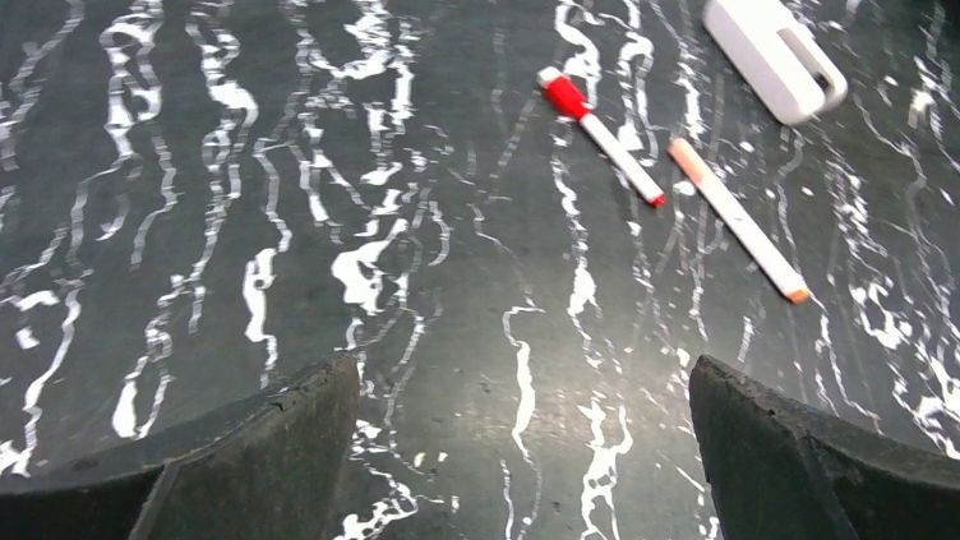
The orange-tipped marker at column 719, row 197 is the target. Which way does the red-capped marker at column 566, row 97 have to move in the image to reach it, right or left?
right
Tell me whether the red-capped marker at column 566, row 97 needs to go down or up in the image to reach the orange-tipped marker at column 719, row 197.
down
